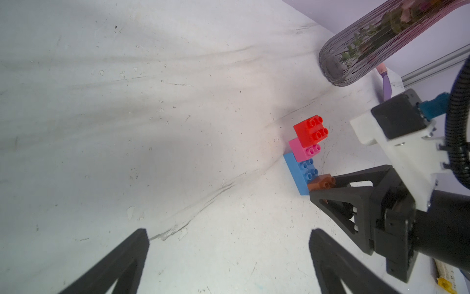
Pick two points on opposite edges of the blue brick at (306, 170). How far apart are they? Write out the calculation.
True size ≈ 3.5 cm
Edges: (292, 176), (314, 167)
Size in pixels = √((314 - 292)² + (176 - 167)²) = 24 px
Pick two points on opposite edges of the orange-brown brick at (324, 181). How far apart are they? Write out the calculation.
True size ≈ 3.9 cm
Edges: (307, 184), (335, 180)
Size in pixels = √((335 - 307)² + (184 - 180)²) = 28 px
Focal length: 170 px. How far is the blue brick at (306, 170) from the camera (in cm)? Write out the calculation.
Depth = focal length × true size / size in pixels = 170 × 3.5 / 24 = 24.8 cm
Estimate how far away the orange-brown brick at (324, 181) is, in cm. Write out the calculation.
Depth = focal length × true size / size in pixels = 170 × 3.9 / 28 = 23.7 cm
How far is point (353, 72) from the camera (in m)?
0.349
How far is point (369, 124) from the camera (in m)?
0.152
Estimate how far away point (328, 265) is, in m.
0.081
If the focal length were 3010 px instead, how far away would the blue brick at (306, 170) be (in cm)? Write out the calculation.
Depth = focal length × true size / size in pixels = 3010 × 3.5 / 24 = 439.0 cm
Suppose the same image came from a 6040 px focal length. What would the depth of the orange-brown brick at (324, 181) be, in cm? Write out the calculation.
Depth = focal length × true size / size in pixels = 6040 × 3.9 / 28 = 841.3 cm
